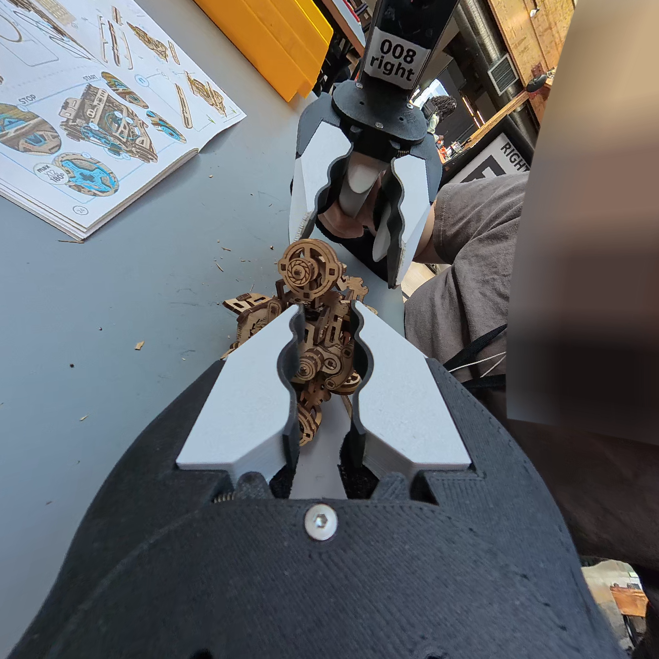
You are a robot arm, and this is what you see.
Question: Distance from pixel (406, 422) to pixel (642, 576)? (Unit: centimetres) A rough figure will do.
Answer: 34

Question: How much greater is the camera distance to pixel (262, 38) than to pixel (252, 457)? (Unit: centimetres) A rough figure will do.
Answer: 35

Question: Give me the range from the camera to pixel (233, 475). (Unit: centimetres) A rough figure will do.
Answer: 6

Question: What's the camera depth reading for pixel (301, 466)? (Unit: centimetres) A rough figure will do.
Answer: 19

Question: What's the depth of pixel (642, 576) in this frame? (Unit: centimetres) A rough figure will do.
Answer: 23

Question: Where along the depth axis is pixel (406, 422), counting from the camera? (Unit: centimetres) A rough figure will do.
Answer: 7

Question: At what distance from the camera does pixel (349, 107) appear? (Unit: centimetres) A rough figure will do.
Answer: 19

